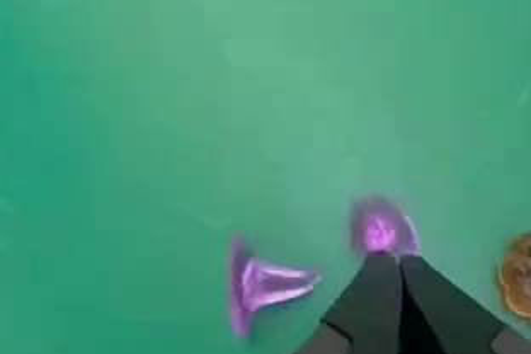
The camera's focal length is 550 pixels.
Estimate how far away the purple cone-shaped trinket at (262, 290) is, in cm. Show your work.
True size ≈ 1.9 cm
Edges: (242, 335), (274, 264)
Apparent size = √((274 - 242)² + (335 - 264)²) = 78 px
Depth = focal length × true size / apparent size = 550 × 1.9 / 78 = 13.4 cm
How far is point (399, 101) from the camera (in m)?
0.155
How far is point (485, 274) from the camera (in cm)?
13.9
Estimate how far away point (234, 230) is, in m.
0.145
